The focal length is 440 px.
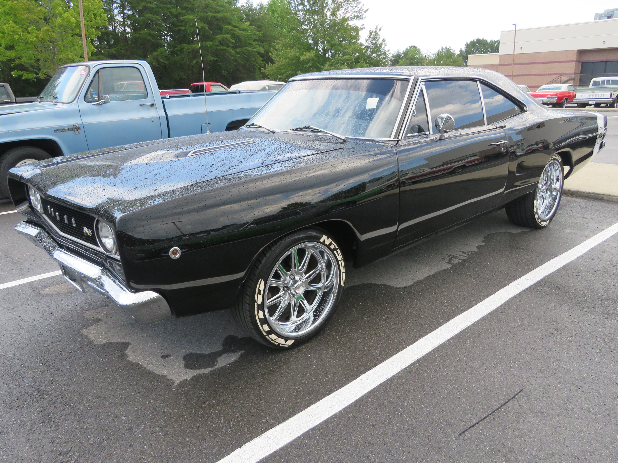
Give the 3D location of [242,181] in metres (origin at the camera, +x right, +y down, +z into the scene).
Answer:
(-0.36, -0.27, 2.40)

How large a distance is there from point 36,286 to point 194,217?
7.79 ft

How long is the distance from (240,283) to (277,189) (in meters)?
0.55

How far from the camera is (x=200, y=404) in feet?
7.58

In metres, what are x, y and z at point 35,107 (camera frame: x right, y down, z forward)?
(-3.94, -1.79, 6.52)

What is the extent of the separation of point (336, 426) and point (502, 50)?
60961 millimetres

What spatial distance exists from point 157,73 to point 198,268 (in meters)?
38.4

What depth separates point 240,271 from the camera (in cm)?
236

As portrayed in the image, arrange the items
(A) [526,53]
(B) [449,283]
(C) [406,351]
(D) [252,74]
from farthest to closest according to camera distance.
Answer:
(A) [526,53] > (D) [252,74] > (B) [449,283] > (C) [406,351]

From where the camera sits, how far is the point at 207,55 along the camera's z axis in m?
36.5

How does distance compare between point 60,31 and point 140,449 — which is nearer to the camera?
point 140,449

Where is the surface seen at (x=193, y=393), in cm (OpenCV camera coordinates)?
(-62, 87, 239)

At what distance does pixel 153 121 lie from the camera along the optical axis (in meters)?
7.01

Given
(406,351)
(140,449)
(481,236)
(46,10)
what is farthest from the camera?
(46,10)

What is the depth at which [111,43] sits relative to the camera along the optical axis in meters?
34.4

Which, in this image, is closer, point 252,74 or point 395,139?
point 395,139

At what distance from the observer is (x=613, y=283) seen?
3.55m

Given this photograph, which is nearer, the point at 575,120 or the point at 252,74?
the point at 575,120

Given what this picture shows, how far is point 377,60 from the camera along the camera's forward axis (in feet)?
106

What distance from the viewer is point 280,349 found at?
2.71 metres

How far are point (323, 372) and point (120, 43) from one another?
3822 centimetres

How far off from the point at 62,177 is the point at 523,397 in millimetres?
2965

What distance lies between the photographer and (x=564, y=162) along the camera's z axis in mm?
4924
